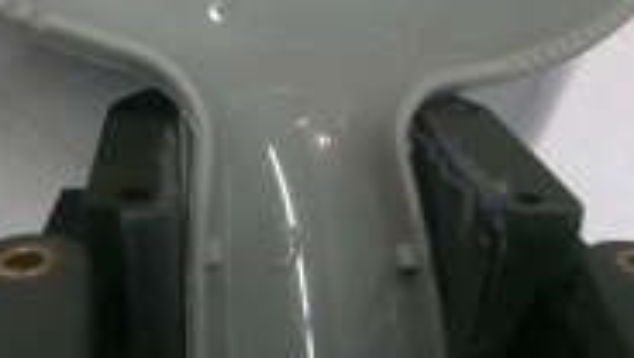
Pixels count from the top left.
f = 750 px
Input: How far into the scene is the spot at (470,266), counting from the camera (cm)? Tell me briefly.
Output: The distance from the camera to the spot at (470,266) is 8.5cm.
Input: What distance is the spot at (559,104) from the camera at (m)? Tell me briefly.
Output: The distance between the lens and the spot at (559,104) is 0.165m.
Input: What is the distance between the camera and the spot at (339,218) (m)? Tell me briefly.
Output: The spot at (339,218) is at a depth of 0.095m.
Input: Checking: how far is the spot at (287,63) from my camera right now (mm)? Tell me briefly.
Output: In this image, the depth of the spot at (287,63) is roughly 117mm.
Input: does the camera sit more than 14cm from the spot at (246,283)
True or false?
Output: false
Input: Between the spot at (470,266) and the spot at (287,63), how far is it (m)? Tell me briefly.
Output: The vector from the spot at (287,63) to the spot at (470,266) has a length of 0.047m.
